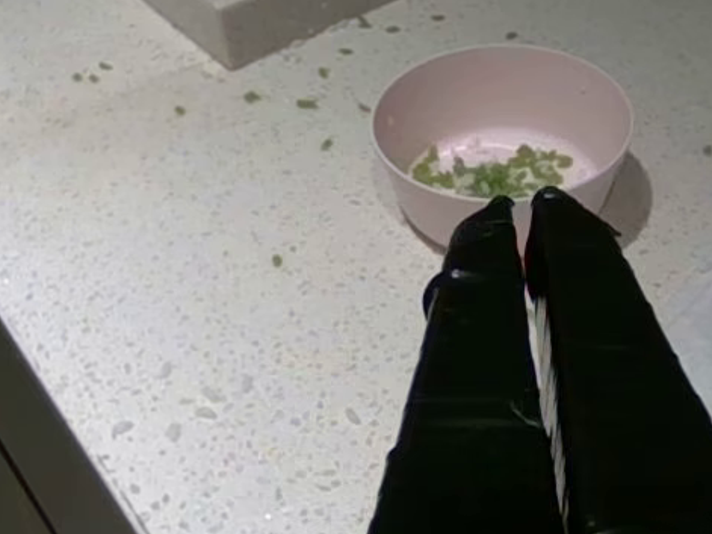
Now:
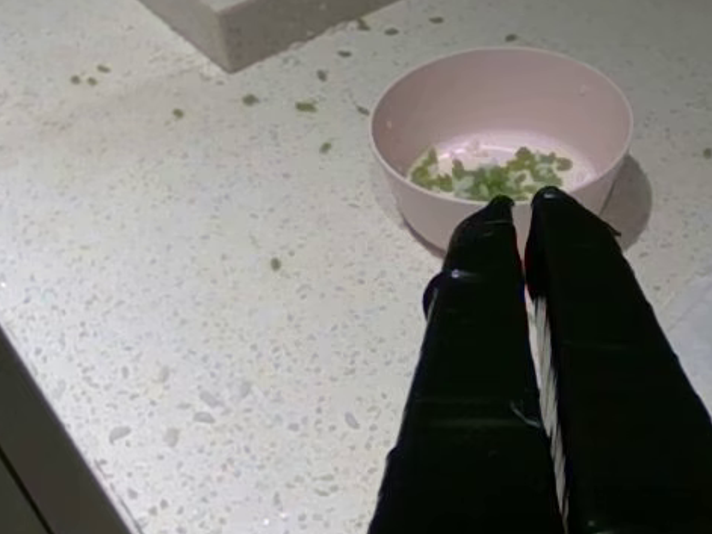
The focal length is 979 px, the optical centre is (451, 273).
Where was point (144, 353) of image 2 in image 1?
[146, 349]
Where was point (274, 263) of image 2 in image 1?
[275, 260]
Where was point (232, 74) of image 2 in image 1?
[233, 72]
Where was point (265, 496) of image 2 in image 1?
[267, 491]
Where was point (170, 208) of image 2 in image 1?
[171, 204]
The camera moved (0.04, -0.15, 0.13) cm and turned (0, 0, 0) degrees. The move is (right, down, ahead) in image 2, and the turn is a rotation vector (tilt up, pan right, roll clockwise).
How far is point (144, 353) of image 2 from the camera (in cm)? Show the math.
Match in image 1: (146, 349)
Lens distortion: small
Without the rotation = (146, 349) rotated by (0, 0, 0) degrees = (146, 349)
Parallax in y = 349 - 353 = -4 px, too small to triangulate
Depth by eye ≈ 41.1 cm
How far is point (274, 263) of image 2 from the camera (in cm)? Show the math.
Match in image 1: (275, 260)
Lens distortion: small
Without the rotation = (275, 260) rotated by (0, 0, 0) degrees = (275, 260)
Parallax in y = 260 - 263 = -3 px, too small to triangulate
Depth by eye ≈ 44.6 cm
